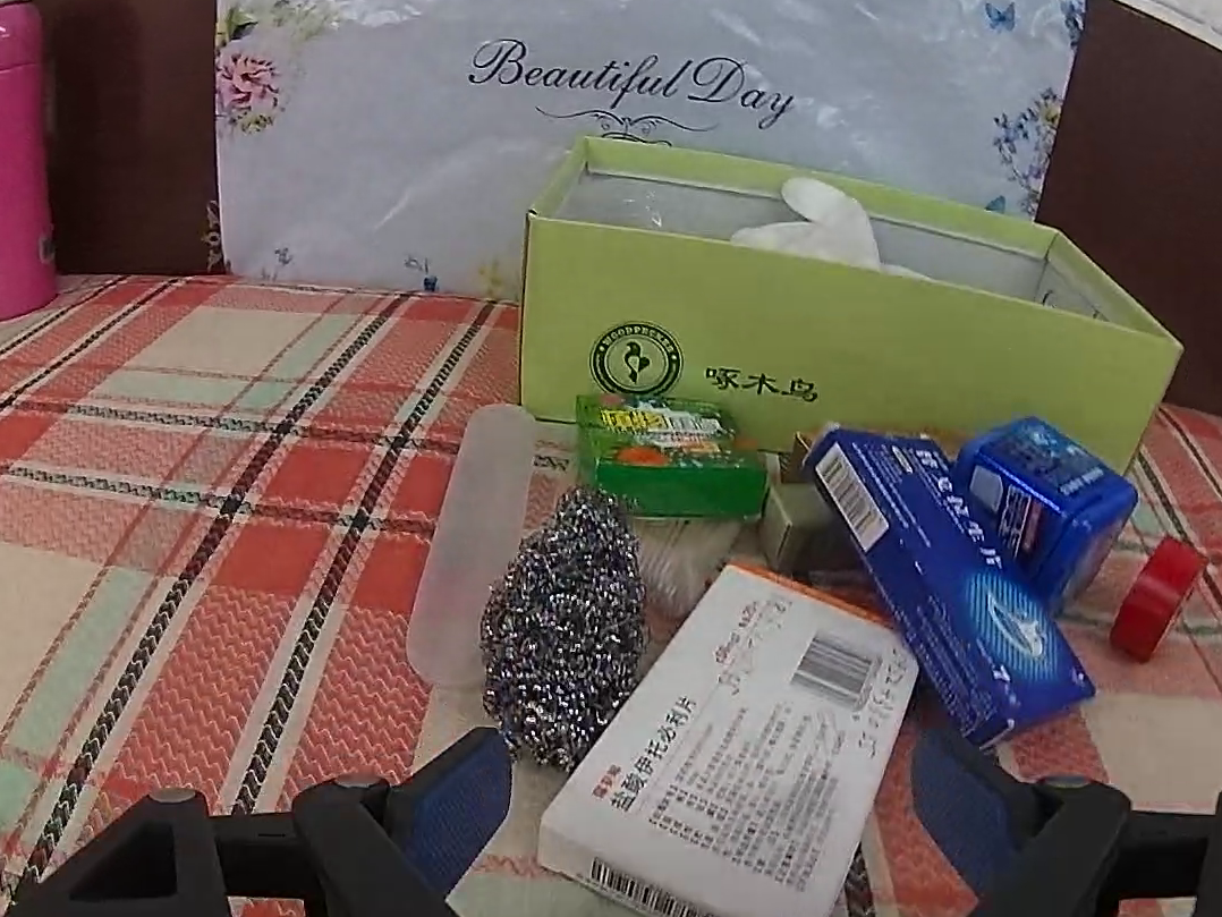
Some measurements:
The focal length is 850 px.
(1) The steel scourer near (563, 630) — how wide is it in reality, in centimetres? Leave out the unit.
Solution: 4
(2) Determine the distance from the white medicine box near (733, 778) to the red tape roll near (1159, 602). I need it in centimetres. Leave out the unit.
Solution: 17
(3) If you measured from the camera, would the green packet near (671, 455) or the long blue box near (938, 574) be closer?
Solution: long blue box
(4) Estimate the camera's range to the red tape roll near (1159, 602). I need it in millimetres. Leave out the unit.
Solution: 266
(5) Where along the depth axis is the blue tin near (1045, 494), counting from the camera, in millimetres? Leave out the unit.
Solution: 265
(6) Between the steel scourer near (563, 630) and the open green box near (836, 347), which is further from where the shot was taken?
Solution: open green box
